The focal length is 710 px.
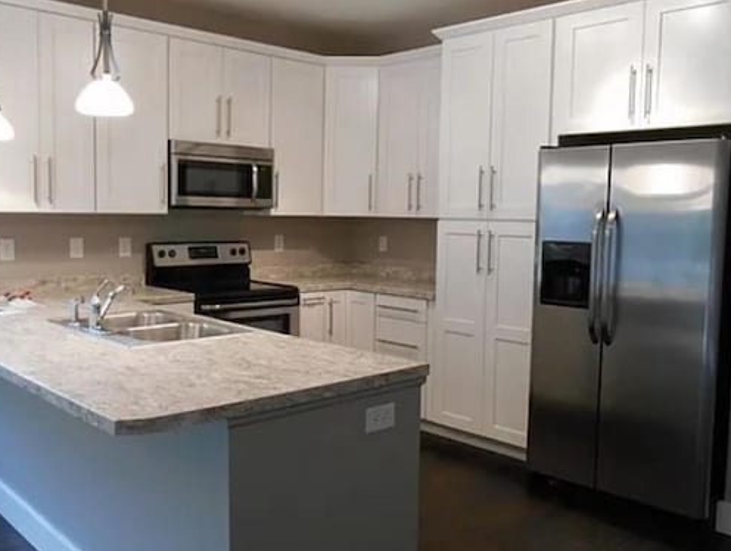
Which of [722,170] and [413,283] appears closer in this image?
[722,170]

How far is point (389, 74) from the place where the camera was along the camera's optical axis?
4759 millimetres

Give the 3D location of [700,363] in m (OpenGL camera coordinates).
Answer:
(1.40, -0.37, -3.00)

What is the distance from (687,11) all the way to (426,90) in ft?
5.61

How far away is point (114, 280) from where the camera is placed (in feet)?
14.1

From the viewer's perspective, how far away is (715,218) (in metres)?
2.93

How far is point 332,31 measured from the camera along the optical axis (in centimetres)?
523

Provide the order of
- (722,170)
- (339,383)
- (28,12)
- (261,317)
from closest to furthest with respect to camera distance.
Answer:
(339,383)
(722,170)
(28,12)
(261,317)

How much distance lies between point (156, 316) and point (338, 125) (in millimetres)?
2152

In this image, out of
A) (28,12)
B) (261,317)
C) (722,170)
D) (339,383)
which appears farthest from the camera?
(261,317)

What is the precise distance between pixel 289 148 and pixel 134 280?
4.30 ft

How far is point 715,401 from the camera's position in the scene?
3.02 metres

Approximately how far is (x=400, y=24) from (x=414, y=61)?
21.5 inches

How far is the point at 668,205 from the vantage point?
3.05 meters

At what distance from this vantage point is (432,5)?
452cm

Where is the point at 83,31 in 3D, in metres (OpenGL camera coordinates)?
(-1.48, 1.28, -3.75)

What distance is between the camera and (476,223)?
4062 mm

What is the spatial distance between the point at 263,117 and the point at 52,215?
1408 mm

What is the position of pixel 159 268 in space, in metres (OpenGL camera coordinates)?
(-1.27, 0.04, -4.41)

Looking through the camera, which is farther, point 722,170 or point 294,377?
point 722,170

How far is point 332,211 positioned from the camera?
16.2 ft

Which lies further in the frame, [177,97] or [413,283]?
[413,283]

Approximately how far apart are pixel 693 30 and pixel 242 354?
2451mm
